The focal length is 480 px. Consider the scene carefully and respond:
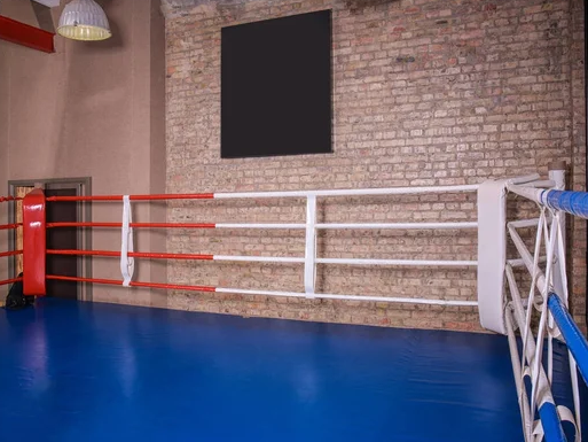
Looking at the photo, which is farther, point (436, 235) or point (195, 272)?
point (195, 272)

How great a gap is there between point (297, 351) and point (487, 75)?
2.61 metres

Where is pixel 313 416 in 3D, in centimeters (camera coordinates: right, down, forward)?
(9, 92, 226)

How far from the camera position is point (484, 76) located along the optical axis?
387 cm

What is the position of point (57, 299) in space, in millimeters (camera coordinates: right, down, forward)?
(-2565, 846, 5147)

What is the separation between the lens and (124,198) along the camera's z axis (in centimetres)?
448

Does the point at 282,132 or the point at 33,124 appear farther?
the point at 33,124

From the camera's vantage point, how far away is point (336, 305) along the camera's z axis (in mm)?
4287

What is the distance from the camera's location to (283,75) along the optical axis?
14.5 ft

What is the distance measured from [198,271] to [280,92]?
1922 millimetres

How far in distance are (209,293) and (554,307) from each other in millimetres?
3884

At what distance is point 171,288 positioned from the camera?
4.61m

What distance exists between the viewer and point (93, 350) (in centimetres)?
328

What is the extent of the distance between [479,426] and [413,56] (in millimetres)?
2973

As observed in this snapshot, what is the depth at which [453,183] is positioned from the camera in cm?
393

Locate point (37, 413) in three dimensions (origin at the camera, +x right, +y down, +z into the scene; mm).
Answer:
(-1236, 927, 2279)

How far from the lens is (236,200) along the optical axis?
460 cm

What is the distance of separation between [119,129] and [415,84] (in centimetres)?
296

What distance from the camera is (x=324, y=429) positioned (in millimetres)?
2130

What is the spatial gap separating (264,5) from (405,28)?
4.50 ft

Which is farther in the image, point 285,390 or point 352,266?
point 352,266

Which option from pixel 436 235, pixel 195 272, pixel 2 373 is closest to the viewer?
pixel 2 373

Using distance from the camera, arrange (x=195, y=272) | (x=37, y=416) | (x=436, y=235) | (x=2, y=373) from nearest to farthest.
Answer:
(x=37, y=416) → (x=2, y=373) → (x=436, y=235) → (x=195, y=272)
